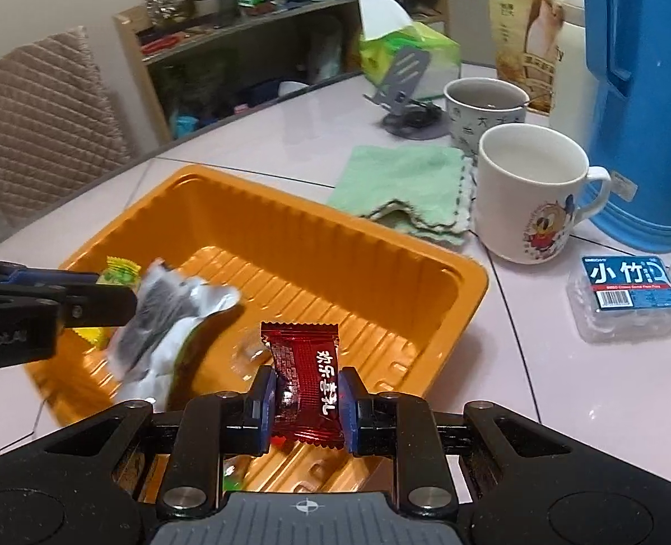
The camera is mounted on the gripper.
[request] So how much further back is pixel [470, 346] than pixel [590, 424], then? No need to be exact. Tell me briefly.
[reply] Roughly 53 mm.
[request] So how much further back is pixel [229, 69] than pixel [487, 192], then? No need to be exact. Tell me briefly.
[reply] Roughly 937 mm.
[request] So how much further back is pixel [109, 39] than pixel [559, 42], then? No need to be exact. Tell me briefly.
[reply] Roughly 644 mm.
[request] Estimate depth: pixel [392, 353]. No need to be exact. Tell me briefly.
[reply] Somewhere near 269 mm.
[request] Give the 3D distance separating pixel [590, 424] and pixel [559, 42]. No need to be exact. Tell me briefly.
[reply] 355 mm or so.
[request] Find the real distance, not the image one, between pixel [487, 192] and pixel [470, 346]. No need to be exact. Tell me briefly.
[reply] Best guess: 109 mm.
[request] How far apart are pixel [109, 39] and pixel [392, 353] in real space, point to point? No need to be exact. Answer in a sentence.
[reply] I get 1254 mm.
